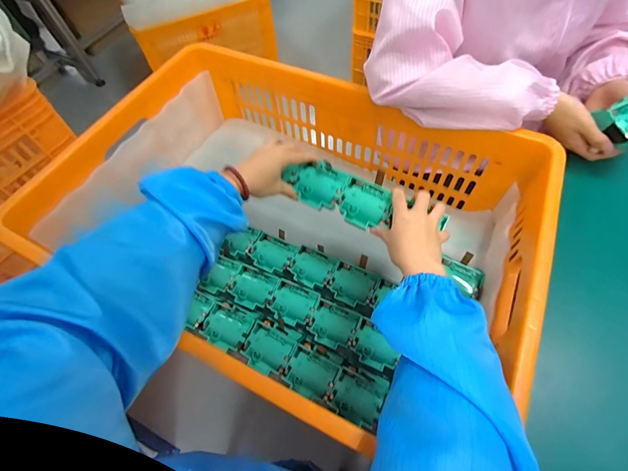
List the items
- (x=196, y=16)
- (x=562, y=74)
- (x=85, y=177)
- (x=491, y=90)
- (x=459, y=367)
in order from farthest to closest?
(x=196, y=16), (x=562, y=74), (x=85, y=177), (x=491, y=90), (x=459, y=367)

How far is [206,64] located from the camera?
0.633 meters

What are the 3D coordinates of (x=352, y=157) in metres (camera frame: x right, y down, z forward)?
(0.077, -0.155, 0.657)

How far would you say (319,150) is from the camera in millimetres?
687

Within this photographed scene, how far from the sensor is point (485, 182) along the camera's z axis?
1.818 ft

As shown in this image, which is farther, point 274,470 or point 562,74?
point 562,74

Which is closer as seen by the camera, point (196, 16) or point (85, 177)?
point (85, 177)

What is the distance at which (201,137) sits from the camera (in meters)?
0.708

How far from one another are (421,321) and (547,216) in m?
0.243

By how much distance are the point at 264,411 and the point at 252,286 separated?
2.160ft

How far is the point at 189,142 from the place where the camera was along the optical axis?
0.689 m

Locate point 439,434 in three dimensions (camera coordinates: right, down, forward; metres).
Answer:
(0.085, 0.135, 0.225)

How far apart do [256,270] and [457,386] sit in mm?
390

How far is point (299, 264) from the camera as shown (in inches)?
22.24

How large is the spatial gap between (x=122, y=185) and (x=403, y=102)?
0.500 meters

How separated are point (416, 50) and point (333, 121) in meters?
0.205

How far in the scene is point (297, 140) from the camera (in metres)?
0.685

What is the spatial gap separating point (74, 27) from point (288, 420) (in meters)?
2.182

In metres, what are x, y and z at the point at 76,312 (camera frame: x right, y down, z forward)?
(-0.196, 0.064, 0.275)

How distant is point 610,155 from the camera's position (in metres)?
0.459

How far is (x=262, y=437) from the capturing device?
1009 mm

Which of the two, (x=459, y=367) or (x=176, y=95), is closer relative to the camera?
(x=459, y=367)

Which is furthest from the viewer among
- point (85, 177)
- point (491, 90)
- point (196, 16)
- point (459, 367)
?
point (196, 16)
